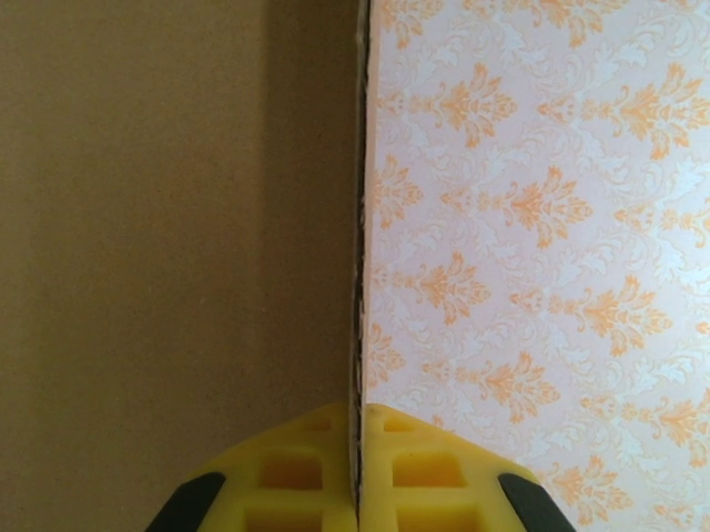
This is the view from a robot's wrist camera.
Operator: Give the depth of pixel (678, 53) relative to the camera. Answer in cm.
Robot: ~27.9 cm.
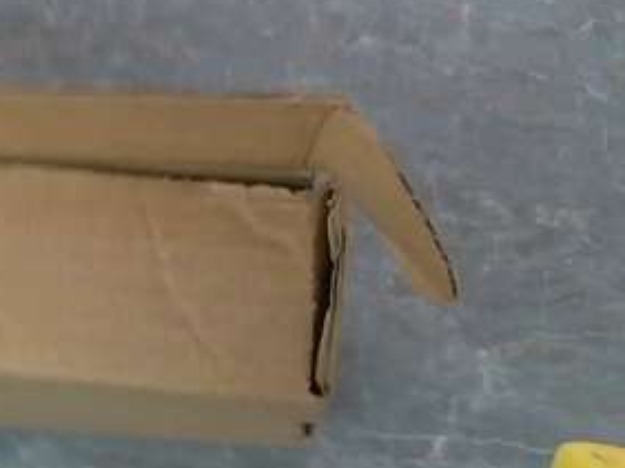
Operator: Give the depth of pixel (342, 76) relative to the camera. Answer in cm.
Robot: ~46.2 cm.
